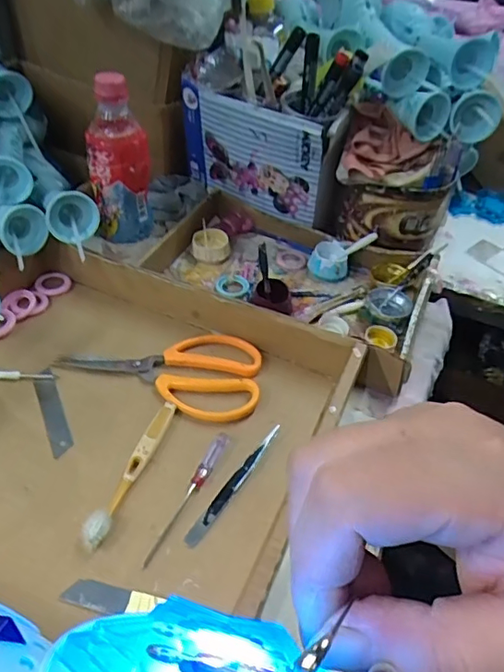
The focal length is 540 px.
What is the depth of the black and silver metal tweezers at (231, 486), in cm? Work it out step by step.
Edges: (278, 424), (187, 545)
Physical span parallel to the image plane ≈ 12.1 cm
Span in pixels = sqrt((278 - 187)^2 + (545 - 424)^2) = 151 px
Depth = focal length * physical span / span in pixels = 540 * 12.1 / 151 = 43.3 cm
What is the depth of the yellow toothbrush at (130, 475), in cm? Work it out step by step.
Edges: (175, 408), (83, 546)
Physical span parallel to the image plane ≈ 13.2 cm
Span in pixels = sqrt((175 - 83)^2 + (546 - 408)^2) = 166 px
Depth = focal length * physical span / span in pixels = 540 * 13.2 / 166 = 42.9 cm
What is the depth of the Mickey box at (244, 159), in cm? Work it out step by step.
Edges: (184, 73), (311, 226)
Physical span parallel to the image plane ≈ 23.0 cm
Span in pixels = sqrt((311 - 184)^2 + (226 - 73)^2) = 199 px
Depth = focal length * physical span / span in pixels = 540 * 23.0 / 199 = 62.4 cm
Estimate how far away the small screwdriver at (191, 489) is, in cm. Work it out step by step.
Edges: (225, 435), (144, 568)
Physical span parallel to the image plane ≈ 12.1 cm
Span in pixels = sqrt((225 - 144)^2 + (568 - 435)^2) = 156 px
Depth = focal length * physical span / span in pixels = 540 * 12.1 / 156 = 41.9 cm
